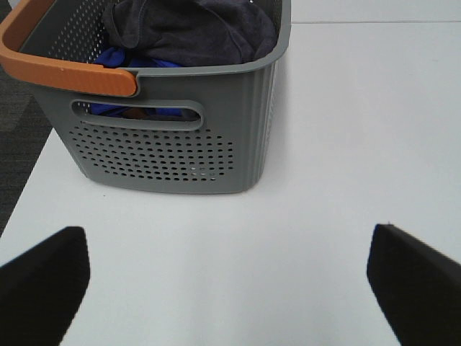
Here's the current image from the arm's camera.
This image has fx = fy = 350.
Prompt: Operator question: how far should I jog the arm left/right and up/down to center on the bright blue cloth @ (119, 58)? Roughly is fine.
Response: Left 6 in, up 1 in.

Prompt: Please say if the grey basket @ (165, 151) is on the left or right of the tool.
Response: Left.

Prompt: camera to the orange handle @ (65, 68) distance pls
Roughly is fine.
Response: 11 in.

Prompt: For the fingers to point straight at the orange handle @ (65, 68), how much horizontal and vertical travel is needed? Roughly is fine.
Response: Left 5 in, up 2 in.

